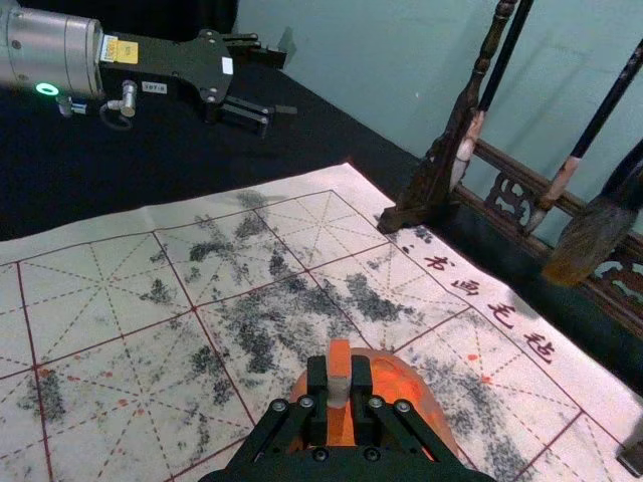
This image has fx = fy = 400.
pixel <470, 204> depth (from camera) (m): 0.356
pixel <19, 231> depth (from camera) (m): 0.321
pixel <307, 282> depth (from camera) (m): 0.327
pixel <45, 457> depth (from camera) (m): 0.202
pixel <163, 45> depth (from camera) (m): 0.310
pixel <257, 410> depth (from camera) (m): 0.238
